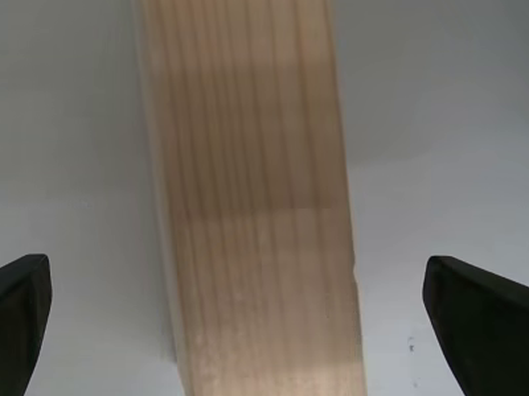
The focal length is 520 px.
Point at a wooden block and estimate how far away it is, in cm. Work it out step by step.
Pixel: (237, 45)
Edge pixels: (160, 182), (344, 163)
Apparent size = √((344 − 160)² + (182 − 163)²) = 185 px
Actual size ≈ 3.6 cm
Depth = focal length × actual size ÷ apparent size = 520 × 3.6 ÷ 185 = 10.1 cm
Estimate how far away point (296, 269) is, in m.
0.103
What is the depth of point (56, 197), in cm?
16.1
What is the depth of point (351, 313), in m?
0.104
